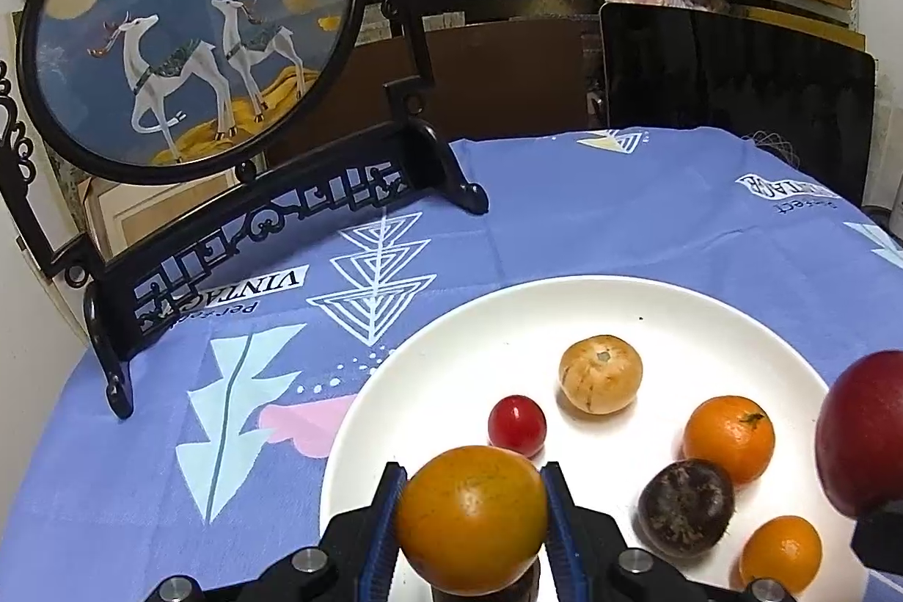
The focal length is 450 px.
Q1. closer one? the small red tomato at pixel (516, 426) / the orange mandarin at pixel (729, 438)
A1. orange mandarin

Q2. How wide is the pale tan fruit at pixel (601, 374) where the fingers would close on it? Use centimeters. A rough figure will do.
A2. 4

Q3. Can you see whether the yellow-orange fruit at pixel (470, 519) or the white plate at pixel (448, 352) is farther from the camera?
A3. white plate

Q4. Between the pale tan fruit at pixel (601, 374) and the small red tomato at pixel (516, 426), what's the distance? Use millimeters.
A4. 47

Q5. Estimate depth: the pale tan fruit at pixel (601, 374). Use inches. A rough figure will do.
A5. 8

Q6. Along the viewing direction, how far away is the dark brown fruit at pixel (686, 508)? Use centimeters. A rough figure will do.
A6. 16

